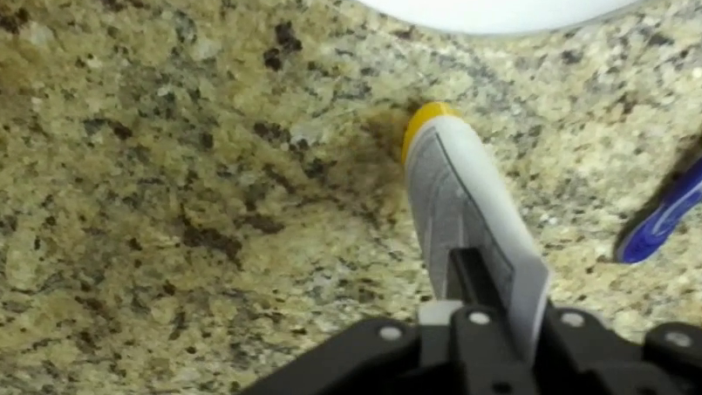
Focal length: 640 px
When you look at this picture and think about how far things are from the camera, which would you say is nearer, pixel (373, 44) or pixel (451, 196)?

Pixel (451, 196).

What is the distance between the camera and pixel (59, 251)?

Approx. 31.2 cm.

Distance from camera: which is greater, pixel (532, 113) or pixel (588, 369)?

Pixel (532, 113).

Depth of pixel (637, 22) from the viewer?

Approx. 28.5 cm.

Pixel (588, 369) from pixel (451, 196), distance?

Approx. 8.9 cm.

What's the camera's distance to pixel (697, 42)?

Approx. 28.9 cm.

